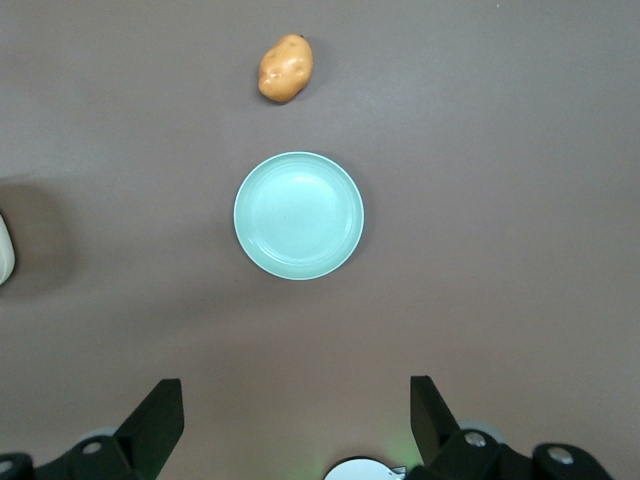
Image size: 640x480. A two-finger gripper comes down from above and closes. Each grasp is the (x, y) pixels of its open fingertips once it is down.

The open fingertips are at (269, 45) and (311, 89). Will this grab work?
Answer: Yes

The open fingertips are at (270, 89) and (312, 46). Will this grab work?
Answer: No

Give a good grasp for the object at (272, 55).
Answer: [[265, 49], [308, 94]]

